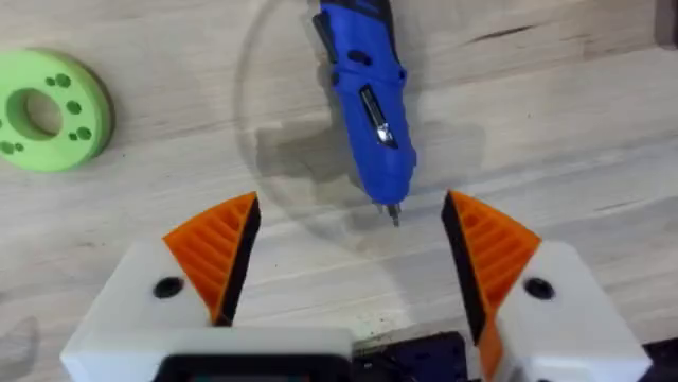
Input: Tell me the distance between the camera and pixel (278, 277). In mm, please.
Output: 360
Input: Tell me the distance between the camera and pixel (639, 34). In mm, please.
Output: 316
Input: Tell me the distance between the camera and pixel (337, 324). In mm, please.
Output: 382
Input: Tell me the distance between the camera and pixel (648, 256). In mm, please.
Output: 385
